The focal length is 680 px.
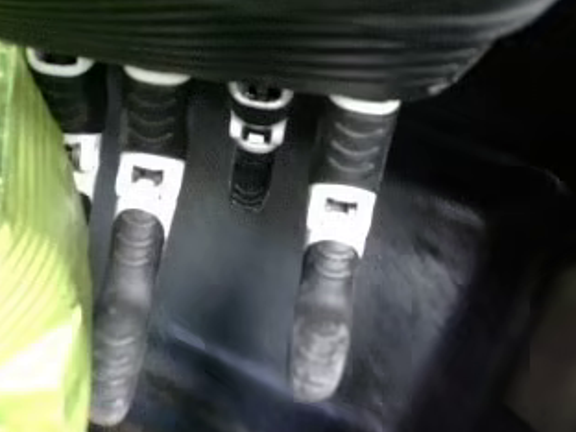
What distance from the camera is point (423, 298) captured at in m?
0.351

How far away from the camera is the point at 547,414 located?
185 millimetres

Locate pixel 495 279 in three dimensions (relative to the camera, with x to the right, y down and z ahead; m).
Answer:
(0.106, 0.032, 0.337)

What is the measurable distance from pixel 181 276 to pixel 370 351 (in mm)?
111

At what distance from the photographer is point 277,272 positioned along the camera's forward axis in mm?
364

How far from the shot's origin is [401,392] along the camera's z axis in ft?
1.133

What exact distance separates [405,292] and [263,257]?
78 millimetres

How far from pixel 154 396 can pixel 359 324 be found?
113mm

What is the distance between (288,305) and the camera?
360 mm

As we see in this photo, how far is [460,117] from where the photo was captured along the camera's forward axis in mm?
317

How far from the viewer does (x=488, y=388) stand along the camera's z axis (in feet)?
1.011

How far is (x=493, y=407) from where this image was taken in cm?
27.7

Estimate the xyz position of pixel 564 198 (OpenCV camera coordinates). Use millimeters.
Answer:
(136, -8, 319)

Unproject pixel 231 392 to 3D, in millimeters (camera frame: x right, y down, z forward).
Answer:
(-28, 92, 344)

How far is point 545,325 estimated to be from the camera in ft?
0.805
